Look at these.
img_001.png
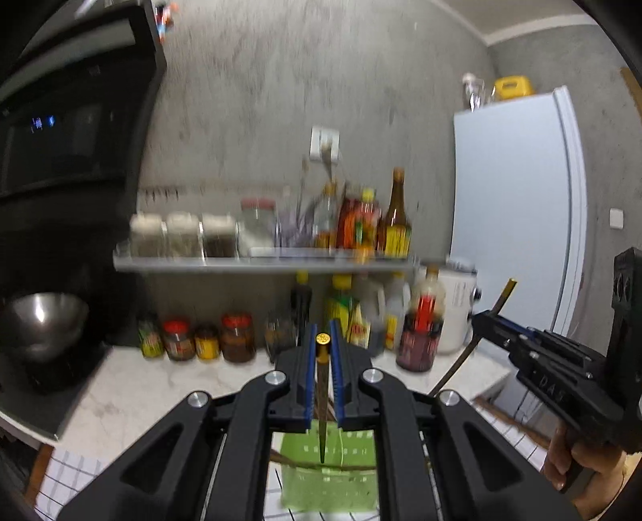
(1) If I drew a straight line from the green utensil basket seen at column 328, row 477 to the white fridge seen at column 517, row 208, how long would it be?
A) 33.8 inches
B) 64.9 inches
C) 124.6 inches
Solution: A
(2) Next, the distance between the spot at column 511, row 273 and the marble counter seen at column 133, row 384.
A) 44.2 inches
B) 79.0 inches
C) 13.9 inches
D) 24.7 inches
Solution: A
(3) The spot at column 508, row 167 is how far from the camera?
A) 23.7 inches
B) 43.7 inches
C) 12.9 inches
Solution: A
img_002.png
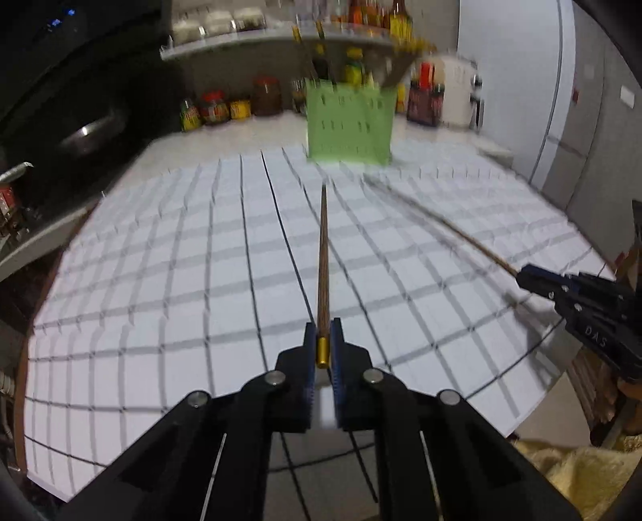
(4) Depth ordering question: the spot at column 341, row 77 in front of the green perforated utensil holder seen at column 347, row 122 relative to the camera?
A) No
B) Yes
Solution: A
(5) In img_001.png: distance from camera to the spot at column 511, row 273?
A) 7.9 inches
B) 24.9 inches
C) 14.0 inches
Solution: B
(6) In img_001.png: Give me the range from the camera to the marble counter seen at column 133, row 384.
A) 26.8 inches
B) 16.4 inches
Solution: B
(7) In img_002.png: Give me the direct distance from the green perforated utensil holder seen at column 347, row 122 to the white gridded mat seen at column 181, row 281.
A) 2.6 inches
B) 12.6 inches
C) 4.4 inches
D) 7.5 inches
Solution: B
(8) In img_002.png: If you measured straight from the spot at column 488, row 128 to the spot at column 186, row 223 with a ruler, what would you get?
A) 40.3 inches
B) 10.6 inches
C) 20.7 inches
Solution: A
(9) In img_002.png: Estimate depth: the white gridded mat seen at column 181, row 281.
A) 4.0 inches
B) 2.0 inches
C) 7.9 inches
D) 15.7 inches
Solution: C
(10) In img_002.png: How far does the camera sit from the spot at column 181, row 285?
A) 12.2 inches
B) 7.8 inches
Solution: B
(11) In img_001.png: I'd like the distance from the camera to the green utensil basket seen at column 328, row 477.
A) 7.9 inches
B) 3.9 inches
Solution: A
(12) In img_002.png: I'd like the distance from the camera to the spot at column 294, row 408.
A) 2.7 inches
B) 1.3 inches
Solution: A
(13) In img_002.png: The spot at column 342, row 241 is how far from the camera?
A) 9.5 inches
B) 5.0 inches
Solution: A
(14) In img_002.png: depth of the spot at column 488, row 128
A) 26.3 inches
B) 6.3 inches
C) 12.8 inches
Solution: A
